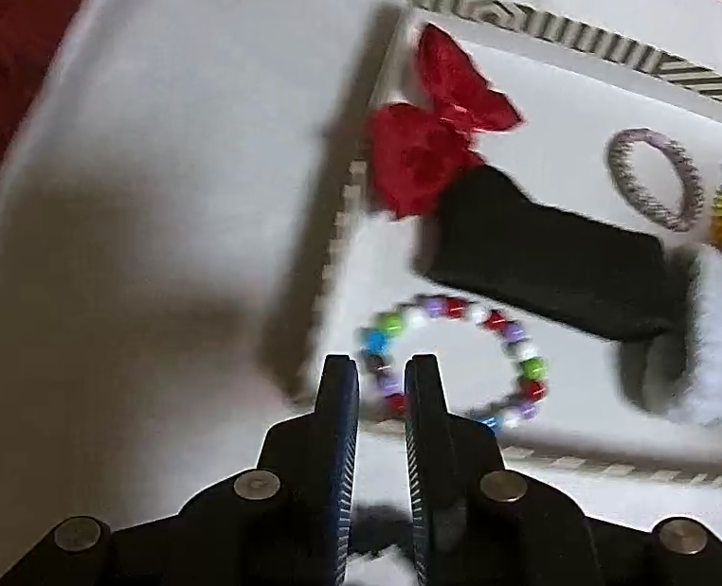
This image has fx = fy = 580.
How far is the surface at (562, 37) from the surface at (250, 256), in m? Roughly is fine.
About 0.21 m.

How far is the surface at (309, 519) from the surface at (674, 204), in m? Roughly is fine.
About 0.28 m.

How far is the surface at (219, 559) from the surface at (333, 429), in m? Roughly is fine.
About 0.03 m.

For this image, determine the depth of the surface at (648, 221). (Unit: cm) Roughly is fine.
About 27 cm.

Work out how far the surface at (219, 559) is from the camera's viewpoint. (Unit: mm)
It's 67 mm away.

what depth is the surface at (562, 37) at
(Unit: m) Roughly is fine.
Maybe 0.29 m.

